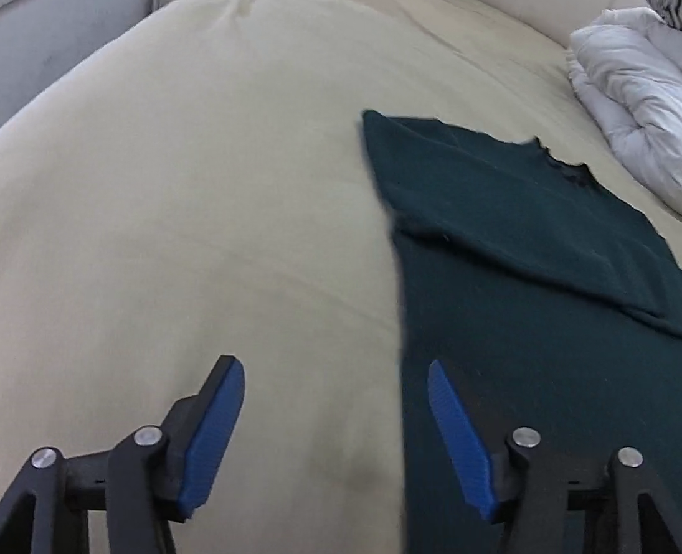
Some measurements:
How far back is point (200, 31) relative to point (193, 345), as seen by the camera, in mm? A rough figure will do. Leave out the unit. 184
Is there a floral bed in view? nope
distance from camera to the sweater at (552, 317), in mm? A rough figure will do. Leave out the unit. 249
